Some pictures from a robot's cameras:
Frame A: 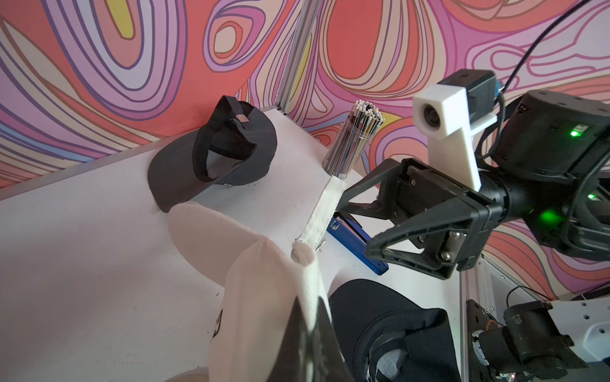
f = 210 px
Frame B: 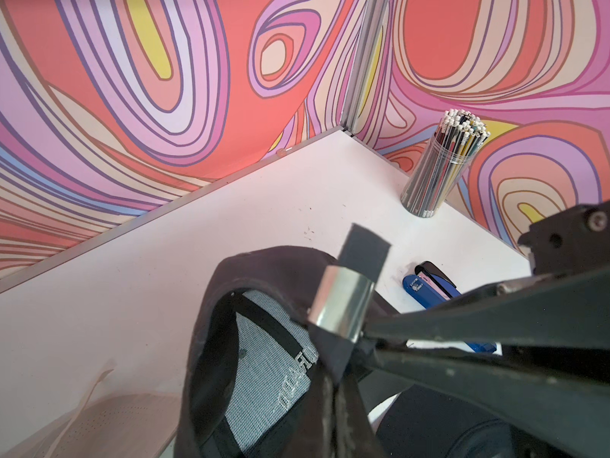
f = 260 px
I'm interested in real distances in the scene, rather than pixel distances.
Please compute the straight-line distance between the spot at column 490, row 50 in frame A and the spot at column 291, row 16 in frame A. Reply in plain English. Straight-line distance, the spot at column 490, row 50 in frame A to the spot at column 291, row 16 in frame A: 49 centimetres.
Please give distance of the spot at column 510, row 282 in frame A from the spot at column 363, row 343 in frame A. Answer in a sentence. The direct distance between the spot at column 510, row 282 in frame A and the spot at column 363, row 343 in frame A works out to 59 centimetres.
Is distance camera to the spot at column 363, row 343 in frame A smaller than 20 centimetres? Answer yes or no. no
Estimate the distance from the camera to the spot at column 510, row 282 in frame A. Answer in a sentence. In camera coordinates, the spot at column 510, row 282 in frame A has a depth of 61 centimetres.
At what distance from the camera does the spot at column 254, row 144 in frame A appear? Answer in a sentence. The camera is separated from the spot at column 254, row 144 in frame A by 36 centimetres.
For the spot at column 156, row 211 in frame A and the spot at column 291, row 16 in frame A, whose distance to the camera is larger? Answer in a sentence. Between the spot at column 156, row 211 in frame A and the spot at column 291, row 16 in frame A, the object deeper in the scene is the spot at column 291, row 16 in frame A.
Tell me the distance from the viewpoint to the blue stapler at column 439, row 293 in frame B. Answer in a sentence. The depth of the blue stapler at column 439, row 293 in frame B is 39 centimetres.
